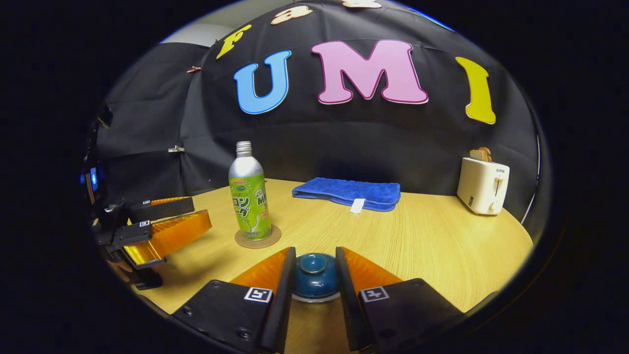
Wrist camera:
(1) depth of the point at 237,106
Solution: The point at 237,106 is at a depth of 688 millimetres.
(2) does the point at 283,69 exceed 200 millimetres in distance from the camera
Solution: Yes.
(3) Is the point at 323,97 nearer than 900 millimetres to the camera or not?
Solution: Yes.
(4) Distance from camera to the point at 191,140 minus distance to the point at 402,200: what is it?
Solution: Relative to the point at 402,200, the point at 191,140 is further back by 330 millimetres.
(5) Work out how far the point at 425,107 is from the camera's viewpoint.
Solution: The camera depth at the point at 425,107 is 363 millimetres.
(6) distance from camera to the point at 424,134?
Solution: Seen from the camera, the point at 424,134 lies at a depth of 410 millimetres.
